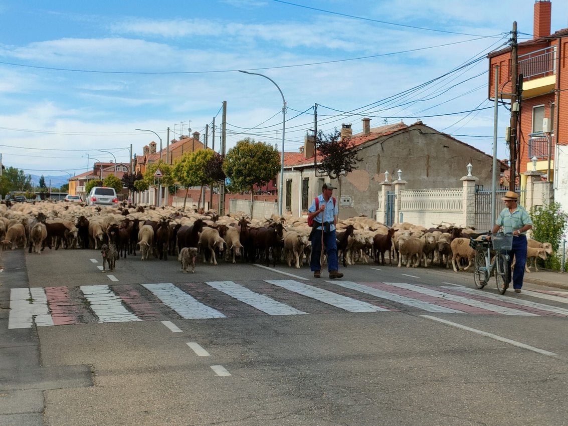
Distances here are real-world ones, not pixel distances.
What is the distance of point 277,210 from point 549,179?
81.9ft

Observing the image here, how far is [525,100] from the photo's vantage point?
32344 millimetres

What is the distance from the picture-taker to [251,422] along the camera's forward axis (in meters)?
5.04

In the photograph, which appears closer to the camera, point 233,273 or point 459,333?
point 459,333

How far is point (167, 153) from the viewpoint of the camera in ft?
234

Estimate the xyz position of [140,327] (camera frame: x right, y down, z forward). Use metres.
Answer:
(-1.78, 1.41, 8.74)

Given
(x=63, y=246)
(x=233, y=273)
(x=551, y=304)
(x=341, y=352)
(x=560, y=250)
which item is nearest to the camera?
(x=341, y=352)

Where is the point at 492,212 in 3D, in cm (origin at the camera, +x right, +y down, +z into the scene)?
(710, -1, 2408)

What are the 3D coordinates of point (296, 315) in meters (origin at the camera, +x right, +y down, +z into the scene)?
(0.17, 1.39, 9.56)

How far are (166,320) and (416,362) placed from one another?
368 centimetres

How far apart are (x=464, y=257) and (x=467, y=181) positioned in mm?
7904

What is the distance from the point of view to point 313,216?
46.7 ft

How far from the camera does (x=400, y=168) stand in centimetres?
4400

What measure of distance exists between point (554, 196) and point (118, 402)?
17.2 meters

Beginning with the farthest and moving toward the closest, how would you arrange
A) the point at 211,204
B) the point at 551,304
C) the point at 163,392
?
the point at 211,204 > the point at 551,304 > the point at 163,392

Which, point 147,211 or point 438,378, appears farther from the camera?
point 147,211

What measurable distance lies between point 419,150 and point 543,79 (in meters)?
14.9

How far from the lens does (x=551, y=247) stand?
19047 millimetres

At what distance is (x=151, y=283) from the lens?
13.0 meters

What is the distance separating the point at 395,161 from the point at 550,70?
15.1m

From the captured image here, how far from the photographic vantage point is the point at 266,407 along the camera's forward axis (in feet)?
17.7

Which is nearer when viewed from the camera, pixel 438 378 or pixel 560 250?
pixel 438 378

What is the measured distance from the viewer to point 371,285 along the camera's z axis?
1328cm
